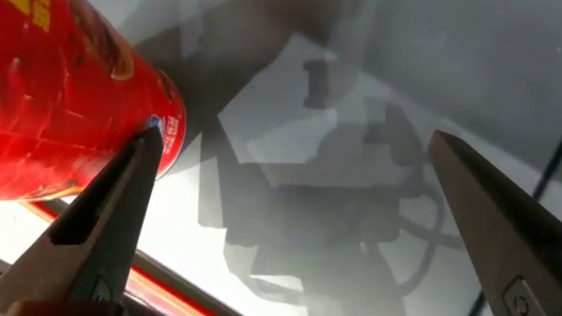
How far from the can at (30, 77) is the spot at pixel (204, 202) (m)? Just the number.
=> 0.125
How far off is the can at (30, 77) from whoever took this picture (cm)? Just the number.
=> 6.7
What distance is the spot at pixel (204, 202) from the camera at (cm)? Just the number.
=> 18.6
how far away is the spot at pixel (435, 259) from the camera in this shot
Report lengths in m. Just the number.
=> 0.186
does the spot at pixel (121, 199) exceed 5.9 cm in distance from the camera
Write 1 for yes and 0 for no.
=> 1
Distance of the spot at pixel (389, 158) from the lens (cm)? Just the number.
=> 19.3
